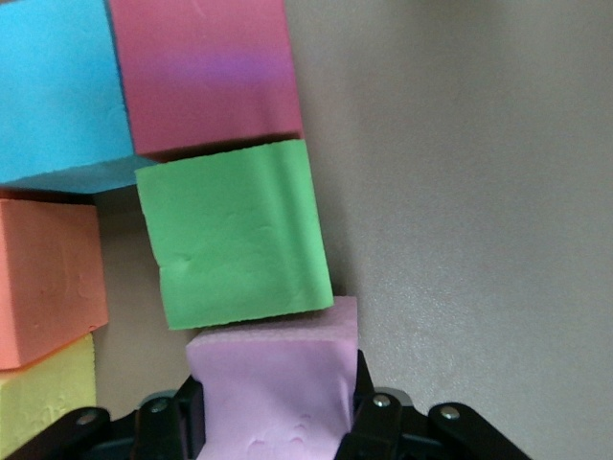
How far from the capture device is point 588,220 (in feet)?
0.602

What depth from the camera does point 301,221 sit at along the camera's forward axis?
128mm

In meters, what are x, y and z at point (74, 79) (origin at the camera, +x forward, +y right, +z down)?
(0.128, -0.082, -0.053)

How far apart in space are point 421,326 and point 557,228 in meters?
0.084

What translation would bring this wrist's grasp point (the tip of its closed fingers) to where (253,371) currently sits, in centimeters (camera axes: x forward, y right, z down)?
(-3.6, -0.8, -1.1)

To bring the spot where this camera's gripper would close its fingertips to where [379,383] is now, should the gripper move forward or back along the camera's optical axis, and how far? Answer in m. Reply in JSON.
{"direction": "forward", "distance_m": 0.025}

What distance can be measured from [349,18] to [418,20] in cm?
3.4

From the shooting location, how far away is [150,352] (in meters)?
0.191

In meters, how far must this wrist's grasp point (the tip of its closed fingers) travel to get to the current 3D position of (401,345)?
0.063

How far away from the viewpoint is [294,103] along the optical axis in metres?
0.127

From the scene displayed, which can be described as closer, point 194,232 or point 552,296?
point 194,232

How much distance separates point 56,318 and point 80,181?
5.8 cm

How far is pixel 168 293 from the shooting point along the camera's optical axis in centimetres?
13.1

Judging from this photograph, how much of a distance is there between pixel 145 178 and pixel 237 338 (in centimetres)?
6.5

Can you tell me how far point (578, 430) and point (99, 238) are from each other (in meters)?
0.265

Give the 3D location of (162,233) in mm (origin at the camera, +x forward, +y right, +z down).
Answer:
(130, -52, 1)

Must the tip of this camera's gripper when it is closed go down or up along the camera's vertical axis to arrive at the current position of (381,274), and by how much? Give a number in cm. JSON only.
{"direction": "up", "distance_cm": 3.8}

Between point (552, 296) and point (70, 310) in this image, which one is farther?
point (552, 296)

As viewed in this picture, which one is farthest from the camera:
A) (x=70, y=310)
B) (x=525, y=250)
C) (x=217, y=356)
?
(x=525, y=250)

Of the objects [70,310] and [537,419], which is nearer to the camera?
[70,310]

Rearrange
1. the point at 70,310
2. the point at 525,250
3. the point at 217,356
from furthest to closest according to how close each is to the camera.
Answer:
the point at 525,250 → the point at 70,310 → the point at 217,356

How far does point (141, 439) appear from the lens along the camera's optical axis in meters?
0.094

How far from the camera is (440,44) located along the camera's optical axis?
182 mm

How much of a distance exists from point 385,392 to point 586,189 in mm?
149

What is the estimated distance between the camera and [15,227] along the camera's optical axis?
0.136 meters

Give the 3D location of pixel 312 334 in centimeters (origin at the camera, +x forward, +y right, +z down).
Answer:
(12.9, 0.1, 3.6)

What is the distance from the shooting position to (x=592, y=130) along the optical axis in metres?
0.182
